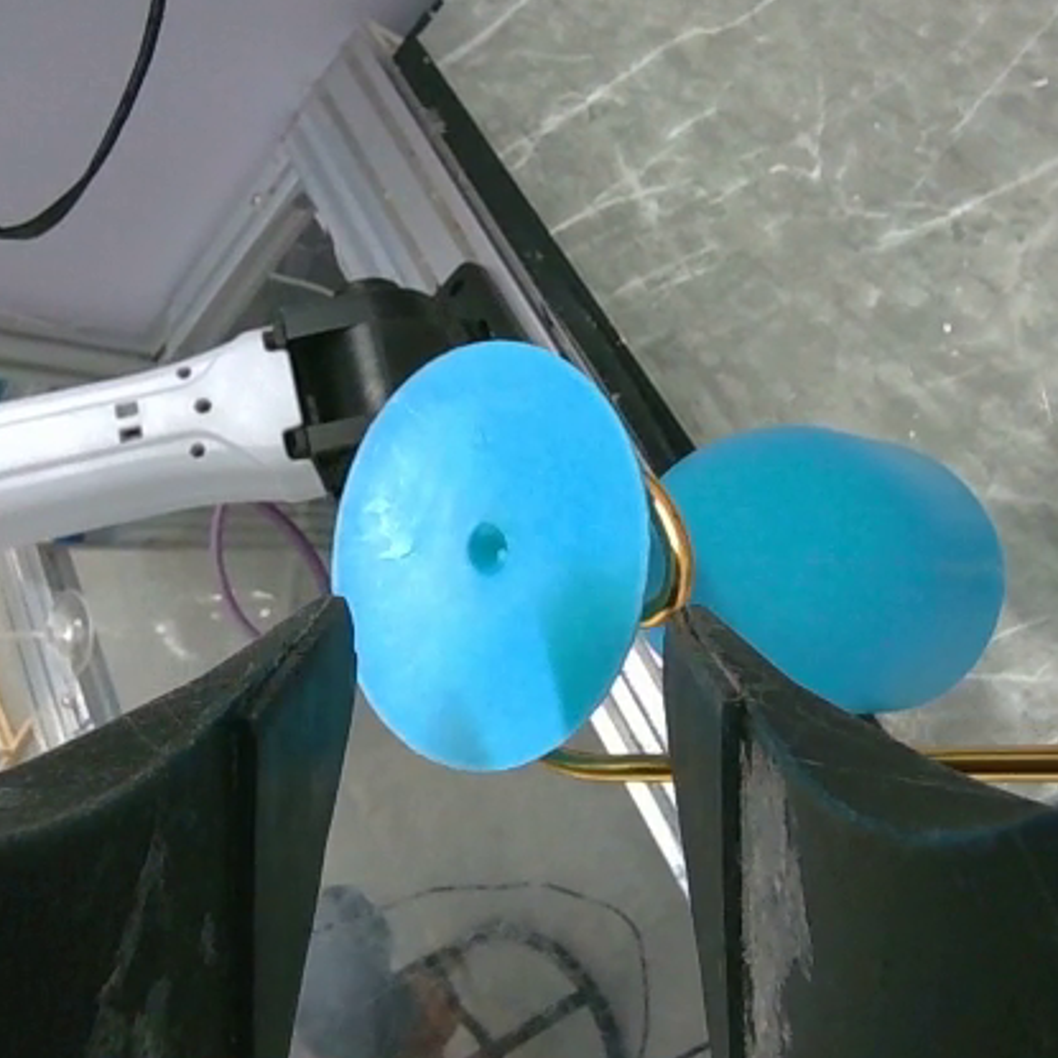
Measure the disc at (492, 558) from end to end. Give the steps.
Real size ≈ 7.3 cm
Edge pixels: (492, 342), (492, 768)
Size in pixels = 768 - 342 = 426 px
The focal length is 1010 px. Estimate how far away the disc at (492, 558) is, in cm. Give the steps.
Depth = focal length * real size / size in pixels = 1010 * 7.3 / 426 = 17.3 cm
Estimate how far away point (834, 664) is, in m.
0.23
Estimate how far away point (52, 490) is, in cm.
38.5
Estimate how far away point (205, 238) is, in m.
0.70
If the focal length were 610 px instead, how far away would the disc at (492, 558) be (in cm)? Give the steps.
Depth = focal length * real size / size in pixels = 610 * 7.3 / 426 = 10.5 cm
